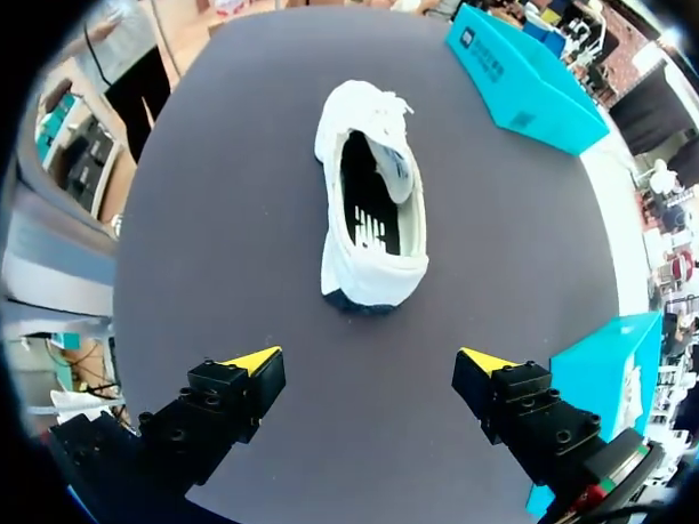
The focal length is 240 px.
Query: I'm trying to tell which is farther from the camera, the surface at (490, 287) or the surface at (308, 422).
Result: I'd go with the surface at (490, 287).
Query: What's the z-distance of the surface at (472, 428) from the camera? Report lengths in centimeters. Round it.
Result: Maybe 22 cm.
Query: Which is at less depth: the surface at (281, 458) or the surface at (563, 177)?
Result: That would be the surface at (281, 458).
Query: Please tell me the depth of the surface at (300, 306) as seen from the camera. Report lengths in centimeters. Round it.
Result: 25 cm or so.
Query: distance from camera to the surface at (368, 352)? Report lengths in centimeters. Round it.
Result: Looks like 24 cm.
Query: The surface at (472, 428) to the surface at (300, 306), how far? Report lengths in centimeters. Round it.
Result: ~26 cm
